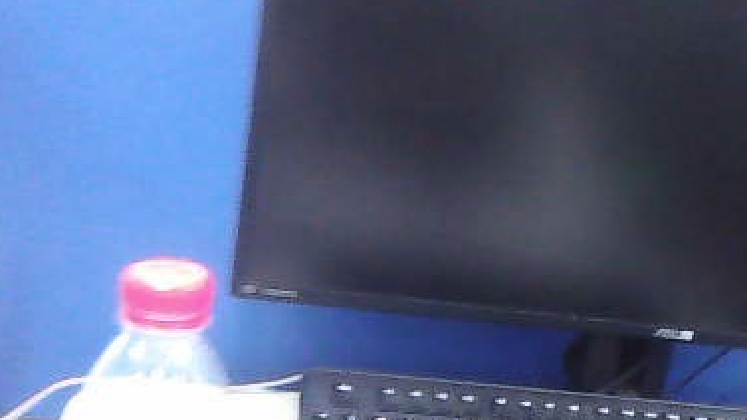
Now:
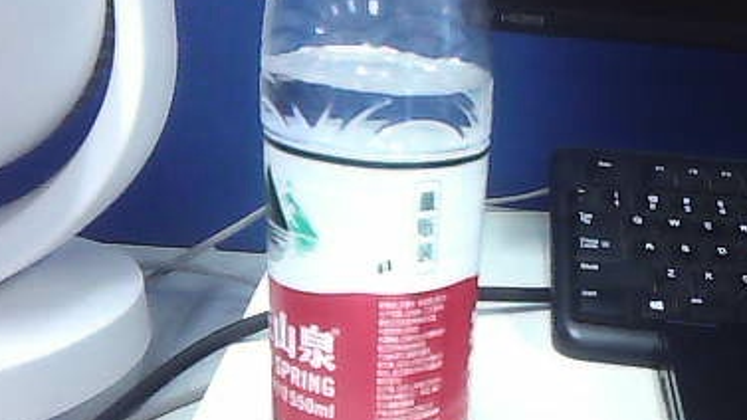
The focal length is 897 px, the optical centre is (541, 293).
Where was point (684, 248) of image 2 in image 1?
out of view
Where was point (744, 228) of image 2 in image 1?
out of view
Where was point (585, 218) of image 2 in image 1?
out of view
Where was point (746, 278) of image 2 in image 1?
out of view
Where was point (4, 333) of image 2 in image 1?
out of view
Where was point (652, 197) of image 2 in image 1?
out of view
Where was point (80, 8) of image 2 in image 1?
out of view
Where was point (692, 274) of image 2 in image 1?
out of view
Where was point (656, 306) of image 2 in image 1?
out of view
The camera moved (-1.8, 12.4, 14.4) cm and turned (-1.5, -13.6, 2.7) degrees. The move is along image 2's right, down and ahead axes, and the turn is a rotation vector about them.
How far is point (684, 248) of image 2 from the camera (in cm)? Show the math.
In image 1: out of view, so can't triangulate
Depth ~ 45.5 cm
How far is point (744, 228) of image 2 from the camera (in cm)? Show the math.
In image 1: out of view, so can't triangulate
Depth ~ 47.2 cm
